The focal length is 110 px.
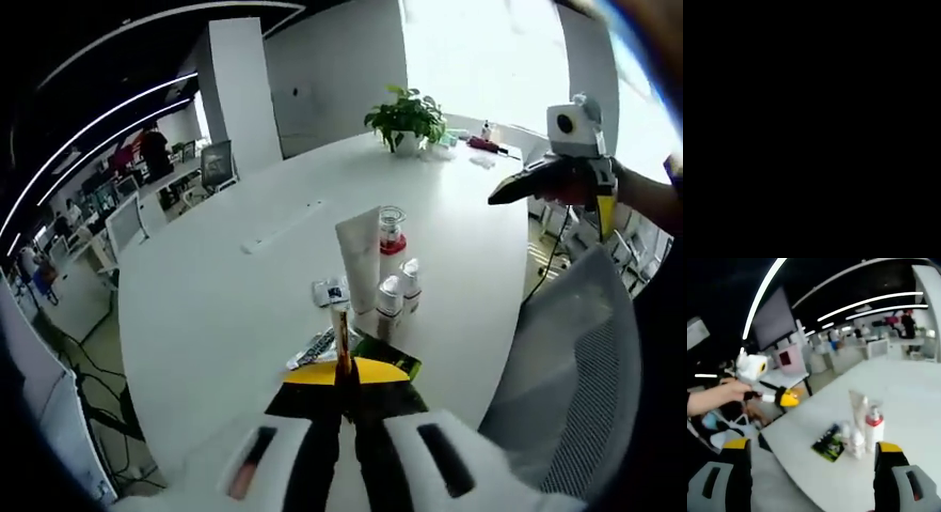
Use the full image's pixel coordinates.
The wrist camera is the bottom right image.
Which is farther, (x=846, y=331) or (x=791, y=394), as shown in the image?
(x=846, y=331)

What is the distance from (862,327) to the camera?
4175mm

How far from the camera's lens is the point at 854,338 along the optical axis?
347.3 centimetres

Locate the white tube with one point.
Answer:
[858,409]

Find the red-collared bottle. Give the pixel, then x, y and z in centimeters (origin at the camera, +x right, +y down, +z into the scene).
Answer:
[874,428], at (13.8, 9.7, 21.5)

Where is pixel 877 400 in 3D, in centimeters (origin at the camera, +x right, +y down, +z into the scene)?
(30.0, 7.1, 47.1)

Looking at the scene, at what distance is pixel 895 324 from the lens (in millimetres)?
3068

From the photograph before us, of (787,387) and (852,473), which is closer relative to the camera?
(852,473)

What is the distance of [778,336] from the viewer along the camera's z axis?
687mm

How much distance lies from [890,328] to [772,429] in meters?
4.962

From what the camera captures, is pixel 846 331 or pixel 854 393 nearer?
pixel 854 393

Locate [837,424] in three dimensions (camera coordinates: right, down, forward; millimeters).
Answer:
(96, 159, 429)

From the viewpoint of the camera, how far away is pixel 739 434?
22.63 inches

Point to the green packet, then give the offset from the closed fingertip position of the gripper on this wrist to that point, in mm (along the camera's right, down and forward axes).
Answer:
(829, 444), offset (43, 139, 216)

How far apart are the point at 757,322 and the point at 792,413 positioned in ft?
2.750

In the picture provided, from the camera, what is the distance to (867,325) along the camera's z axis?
402.5 cm

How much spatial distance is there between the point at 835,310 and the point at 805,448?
5.212 meters

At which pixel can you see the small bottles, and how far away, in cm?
[852, 440], 23.5 cm

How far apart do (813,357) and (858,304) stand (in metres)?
3.225

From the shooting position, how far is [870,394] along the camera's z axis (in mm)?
545

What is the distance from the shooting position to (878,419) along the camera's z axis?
21.5cm
